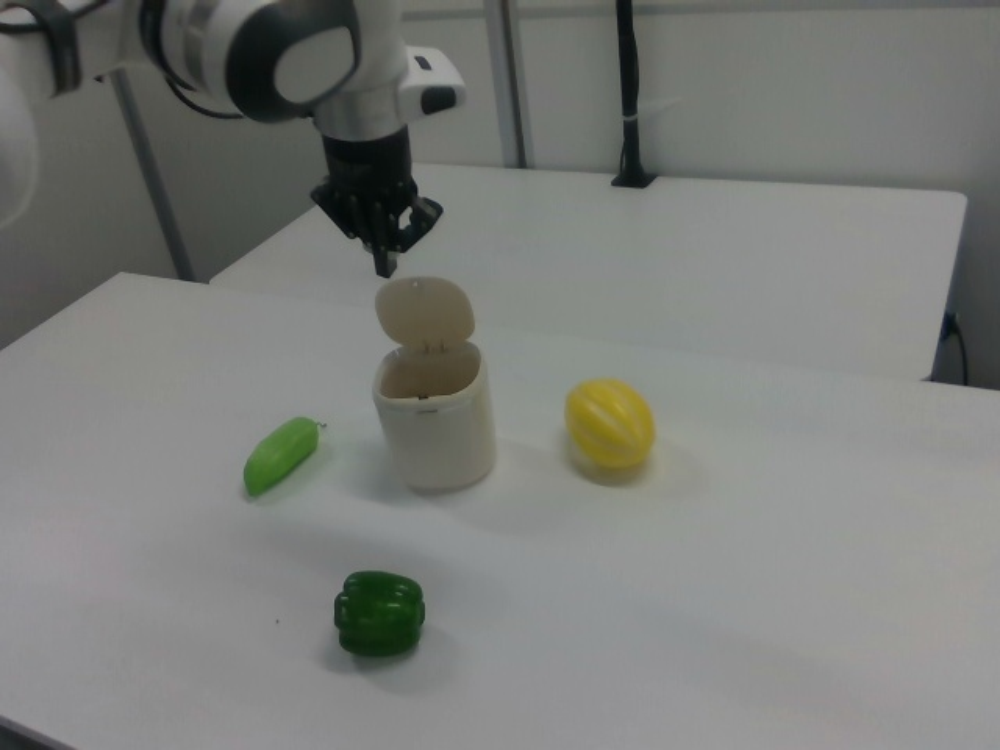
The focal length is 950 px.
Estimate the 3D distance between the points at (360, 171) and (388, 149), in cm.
3.1
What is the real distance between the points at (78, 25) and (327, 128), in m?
0.20
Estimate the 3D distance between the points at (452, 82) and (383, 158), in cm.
8.6
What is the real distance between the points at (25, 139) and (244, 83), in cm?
15.6
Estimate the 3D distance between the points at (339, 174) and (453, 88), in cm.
12.3
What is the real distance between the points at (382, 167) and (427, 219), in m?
0.07
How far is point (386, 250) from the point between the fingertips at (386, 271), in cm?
4.4
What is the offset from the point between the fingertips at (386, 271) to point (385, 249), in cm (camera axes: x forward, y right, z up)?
-4.2, 0.4, 1.6
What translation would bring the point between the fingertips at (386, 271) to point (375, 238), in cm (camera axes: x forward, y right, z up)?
-3.7, -0.6, 2.7
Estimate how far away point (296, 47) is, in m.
0.65
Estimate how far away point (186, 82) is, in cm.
69.6
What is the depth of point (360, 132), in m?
0.77
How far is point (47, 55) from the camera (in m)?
0.64
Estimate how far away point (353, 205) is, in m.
0.86
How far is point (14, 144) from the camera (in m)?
0.54
